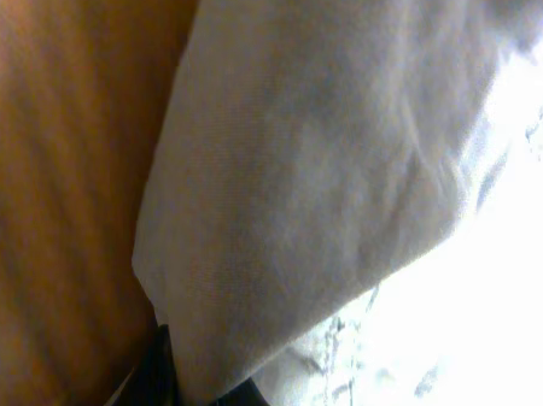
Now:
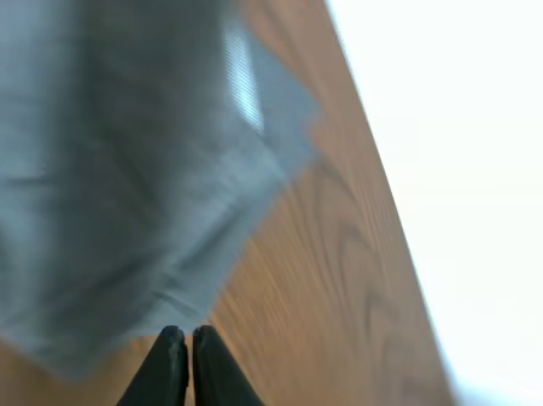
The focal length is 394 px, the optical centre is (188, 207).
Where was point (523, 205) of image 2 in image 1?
out of view
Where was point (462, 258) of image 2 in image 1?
out of view
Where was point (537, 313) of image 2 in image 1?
out of view
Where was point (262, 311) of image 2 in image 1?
out of view
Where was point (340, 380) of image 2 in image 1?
out of view
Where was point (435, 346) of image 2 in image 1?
out of view
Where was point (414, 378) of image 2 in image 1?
out of view
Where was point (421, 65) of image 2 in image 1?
out of view
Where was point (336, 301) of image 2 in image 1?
out of view
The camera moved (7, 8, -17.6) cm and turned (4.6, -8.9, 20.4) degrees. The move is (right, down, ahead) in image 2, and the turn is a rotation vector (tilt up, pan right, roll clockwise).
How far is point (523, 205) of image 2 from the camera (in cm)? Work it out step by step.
Same point in image 1: out of view, so can't triangulate
Depth ~ 38.4 cm
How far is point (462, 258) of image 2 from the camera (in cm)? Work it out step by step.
Same point in image 1: out of view, so can't triangulate
Depth ~ 47.9 cm
